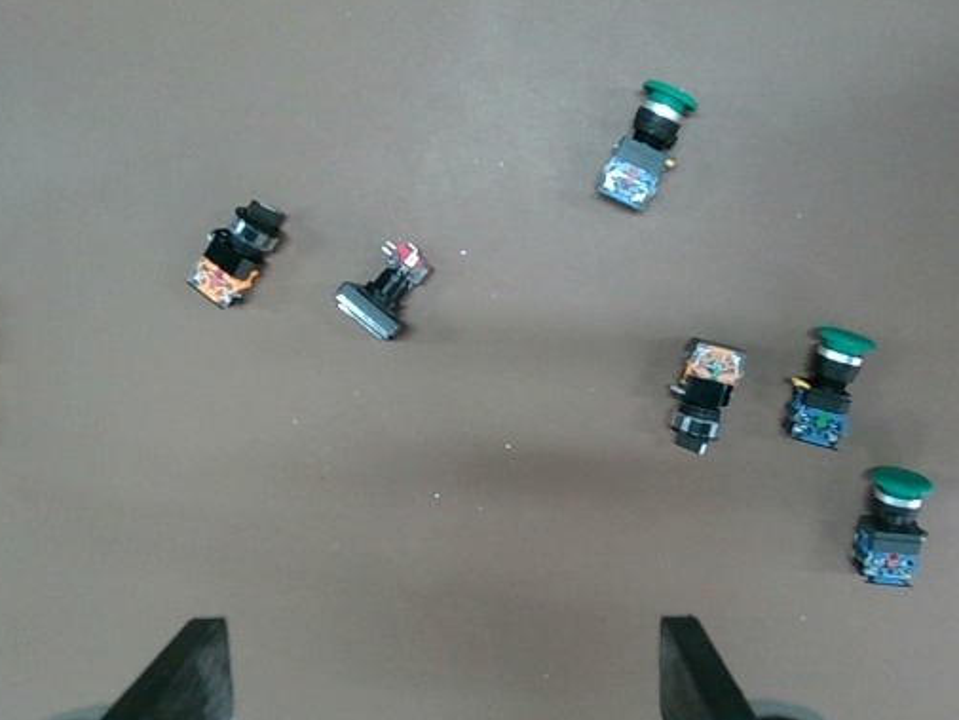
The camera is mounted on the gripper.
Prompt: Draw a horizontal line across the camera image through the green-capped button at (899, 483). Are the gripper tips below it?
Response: yes

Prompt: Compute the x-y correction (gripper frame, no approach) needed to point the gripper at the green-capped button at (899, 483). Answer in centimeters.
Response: 29.4 right, 5.5 down

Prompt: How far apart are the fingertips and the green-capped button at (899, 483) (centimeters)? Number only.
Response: 44.7

